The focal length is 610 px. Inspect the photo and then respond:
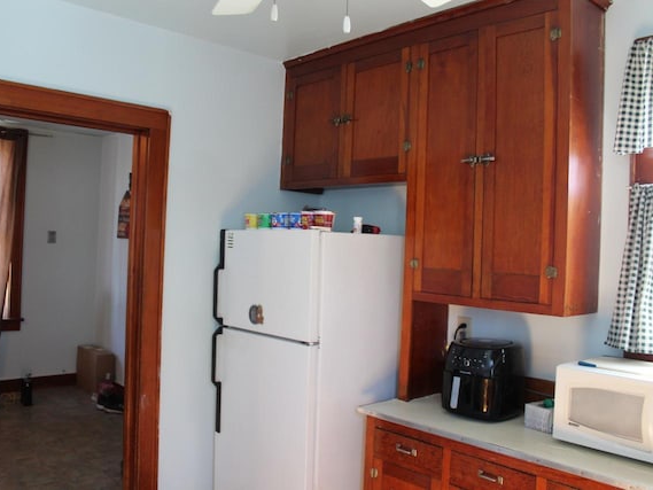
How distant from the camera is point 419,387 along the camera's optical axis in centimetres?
276

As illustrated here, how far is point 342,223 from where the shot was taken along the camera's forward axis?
11.2ft

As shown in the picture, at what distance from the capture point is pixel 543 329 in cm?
257

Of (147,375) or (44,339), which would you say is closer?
(147,375)

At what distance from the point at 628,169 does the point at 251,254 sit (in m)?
1.63

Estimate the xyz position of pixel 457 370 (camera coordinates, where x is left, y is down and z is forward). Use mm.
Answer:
(-532, 509, 2472)

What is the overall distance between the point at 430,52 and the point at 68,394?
457 cm

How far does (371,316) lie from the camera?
275 centimetres

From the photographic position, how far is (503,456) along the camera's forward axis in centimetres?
209

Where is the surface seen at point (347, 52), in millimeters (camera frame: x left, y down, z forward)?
(-103, -963, 3032)

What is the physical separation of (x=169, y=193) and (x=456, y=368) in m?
1.57

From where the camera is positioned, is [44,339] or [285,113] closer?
[285,113]

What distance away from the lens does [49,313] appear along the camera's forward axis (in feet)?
18.6

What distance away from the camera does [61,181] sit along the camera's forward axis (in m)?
5.71

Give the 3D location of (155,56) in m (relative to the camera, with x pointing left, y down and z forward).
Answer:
(0.81, -0.90, 2.89)

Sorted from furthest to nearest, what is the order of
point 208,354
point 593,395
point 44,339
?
1. point 44,339
2. point 208,354
3. point 593,395

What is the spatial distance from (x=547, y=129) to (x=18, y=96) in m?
2.10

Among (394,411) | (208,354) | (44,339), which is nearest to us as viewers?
(394,411)

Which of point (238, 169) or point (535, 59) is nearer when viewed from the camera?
point (535, 59)

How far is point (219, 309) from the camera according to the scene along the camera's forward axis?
306 centimetres

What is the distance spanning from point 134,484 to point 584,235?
91.1 inches

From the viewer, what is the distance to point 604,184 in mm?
2390

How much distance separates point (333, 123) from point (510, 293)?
129 cm
